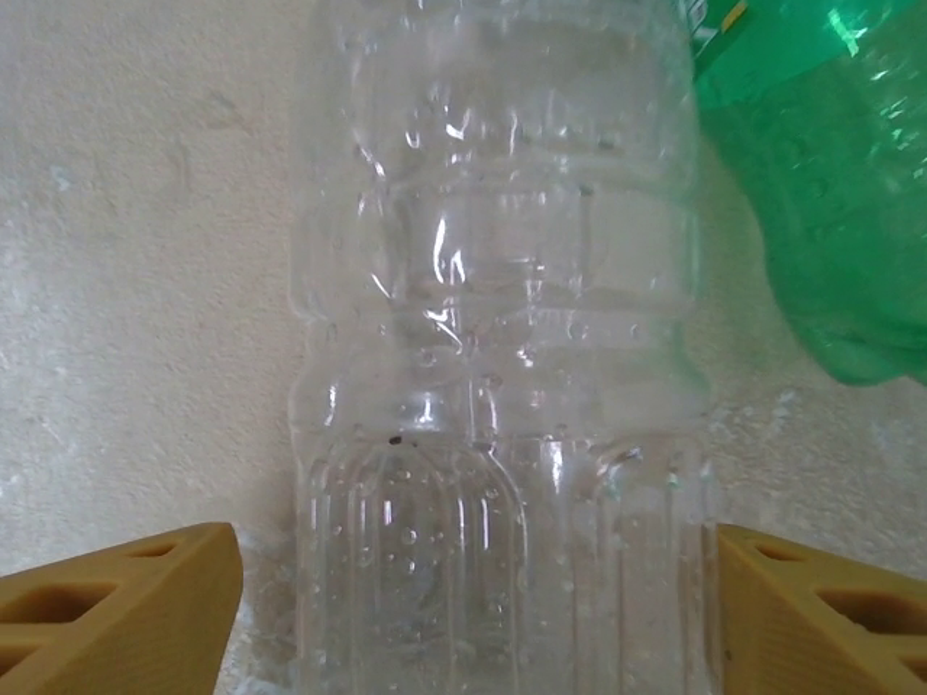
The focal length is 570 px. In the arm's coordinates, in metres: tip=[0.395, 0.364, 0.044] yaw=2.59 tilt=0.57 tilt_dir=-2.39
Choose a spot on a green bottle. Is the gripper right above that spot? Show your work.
Green bottle: pixel (826, 190)
Going straight down, the gripper lands at: (443, 514)
Error right in the image ≈ 0.064 m
Error up in the image ≈ 0.062 m
Image right, in the arm's axes = (cos(yaw), sin(yaw)) = (cos(2.59), sin(2.59)) = (-0.852, 0.524)
Image up, in the arm's axes = (-sin(yaw), cos(yaw)) = (-0.524, -0.852)
Move = error right × image right + error up × image up = 0.064 × (-0.852, 0.524) + 0.062 × (-0.524, -0.852) = (-0.087, -0.019) m
Goal = tip + move = (0.395, 0.364) + (-0.087, -0.019) = (0.308, 0.345) m
Distance to move = √((-0.087)² + (-0.019)²) = 0.089 m
Lined up (within 0.02 m)? 0.089 ≥ 0.02, so no
